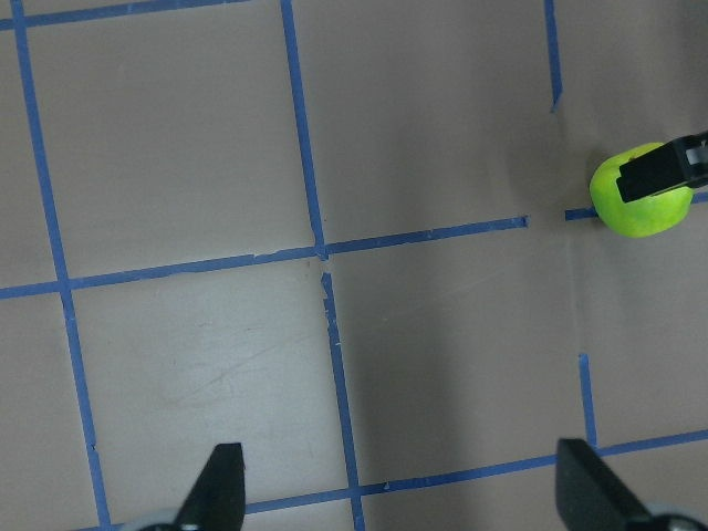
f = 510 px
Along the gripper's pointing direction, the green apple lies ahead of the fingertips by 28.9 centimetres.
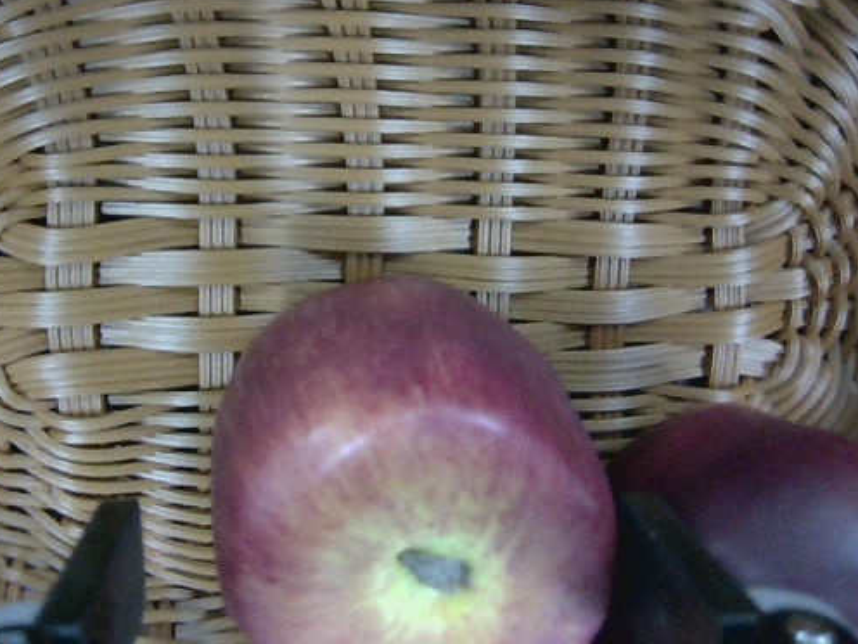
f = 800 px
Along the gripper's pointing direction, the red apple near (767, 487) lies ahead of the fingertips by 0.6 centimetres.
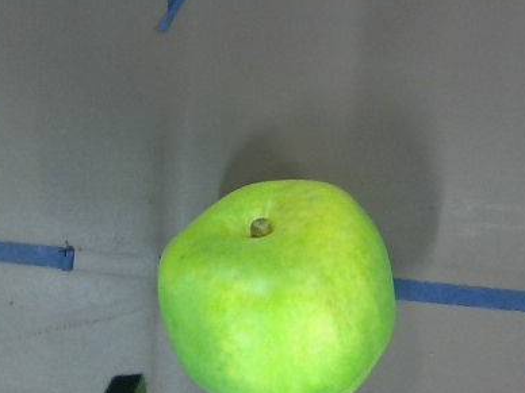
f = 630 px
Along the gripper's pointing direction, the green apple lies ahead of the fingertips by 4.4 centimetres.
